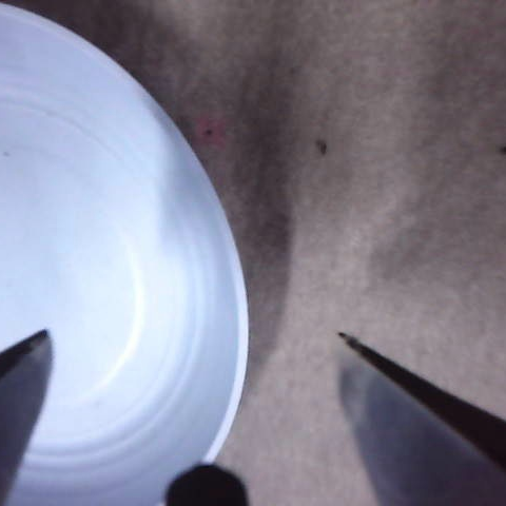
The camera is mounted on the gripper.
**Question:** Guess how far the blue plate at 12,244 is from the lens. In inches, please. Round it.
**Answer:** 8 inches.

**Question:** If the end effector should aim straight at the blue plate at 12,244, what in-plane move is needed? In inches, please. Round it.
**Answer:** Left: 3 inches and up: 0 inches.

